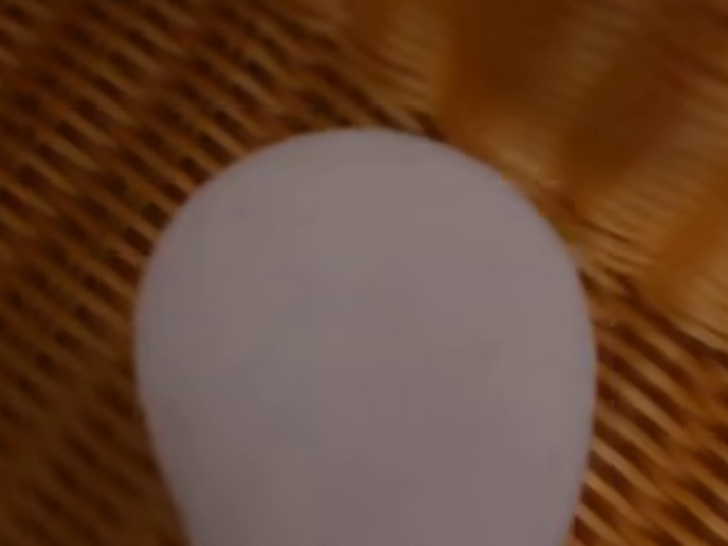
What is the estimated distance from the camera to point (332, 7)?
9.74 inches

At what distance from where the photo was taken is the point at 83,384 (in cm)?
25.2

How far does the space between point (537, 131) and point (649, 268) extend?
0.106 ft

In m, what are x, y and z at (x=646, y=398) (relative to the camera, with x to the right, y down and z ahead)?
(0.051, 0.022, 0.250)

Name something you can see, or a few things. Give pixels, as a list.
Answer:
- peach [366, 426]

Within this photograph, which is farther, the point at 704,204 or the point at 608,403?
the point at 608,403

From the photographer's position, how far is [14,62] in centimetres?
25.5

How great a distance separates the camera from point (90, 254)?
25.3 centimetres

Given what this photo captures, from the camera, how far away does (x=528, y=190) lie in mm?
250

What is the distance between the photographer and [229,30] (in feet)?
0.839

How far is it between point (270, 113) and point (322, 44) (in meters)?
0.016

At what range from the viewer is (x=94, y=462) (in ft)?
0.826

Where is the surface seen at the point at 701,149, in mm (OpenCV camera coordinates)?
(51, -19, 208)

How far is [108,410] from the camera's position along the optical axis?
0.252 metres

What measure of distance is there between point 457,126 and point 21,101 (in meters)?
0.082

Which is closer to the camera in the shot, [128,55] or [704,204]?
[704,204]

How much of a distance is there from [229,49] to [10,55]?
0.041m
